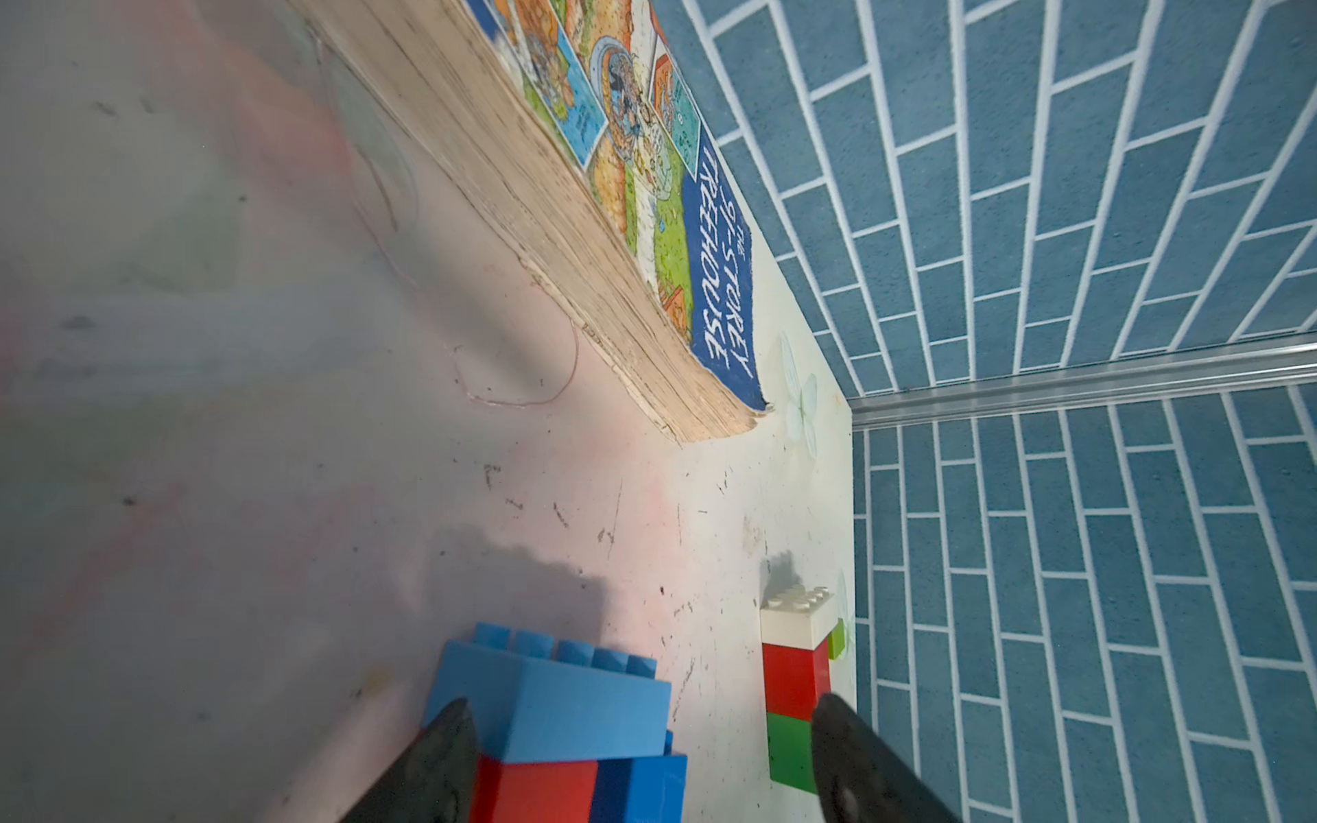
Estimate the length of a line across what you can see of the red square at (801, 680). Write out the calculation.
True span ≈ 3.8 cm
Edge pixels: (764, 683), (829, 679)
Span in the image = √((829 − 764)² + (683 − 679)²) = 65 px
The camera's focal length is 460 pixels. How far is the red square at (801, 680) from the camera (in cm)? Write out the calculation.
Depth = focal length × true span ÷ span in the image = 460 × 3.8 ÷ 65 = 26.9 cm
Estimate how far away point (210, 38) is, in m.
0.090
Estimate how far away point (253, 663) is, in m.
0.086
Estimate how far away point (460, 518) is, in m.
0.124
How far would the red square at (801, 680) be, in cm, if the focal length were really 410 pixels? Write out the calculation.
Depth = focal length × true span ÷ span in the image = 410 × 3.8 ÷ 65 = 24.0 cm
